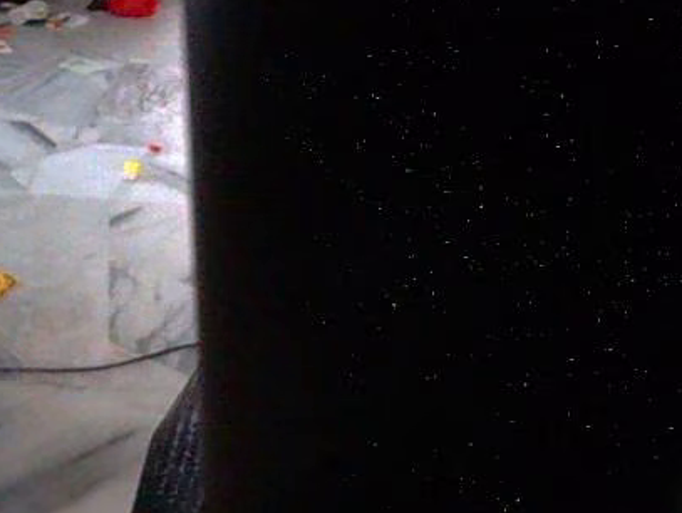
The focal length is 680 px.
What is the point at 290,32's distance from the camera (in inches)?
2.57

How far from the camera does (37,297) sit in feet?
3.917

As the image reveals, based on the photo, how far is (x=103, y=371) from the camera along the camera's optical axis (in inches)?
42.59

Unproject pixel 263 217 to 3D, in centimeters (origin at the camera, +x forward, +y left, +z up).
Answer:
(6.0, 0.7, 0.3)

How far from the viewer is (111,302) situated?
1.220 meters

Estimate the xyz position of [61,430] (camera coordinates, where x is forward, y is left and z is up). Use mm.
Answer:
(970, 409, -254)

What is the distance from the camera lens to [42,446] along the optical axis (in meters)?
0.943

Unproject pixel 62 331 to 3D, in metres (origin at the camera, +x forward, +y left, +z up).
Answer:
(1.139, 0.478, -0.129)

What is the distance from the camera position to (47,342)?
1.109 meters

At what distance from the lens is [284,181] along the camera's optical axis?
0.060m

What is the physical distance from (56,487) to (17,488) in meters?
0.049

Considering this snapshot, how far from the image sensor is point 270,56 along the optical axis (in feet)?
0.203

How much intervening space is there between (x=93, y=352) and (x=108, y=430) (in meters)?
0.167

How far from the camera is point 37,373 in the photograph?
1.050m
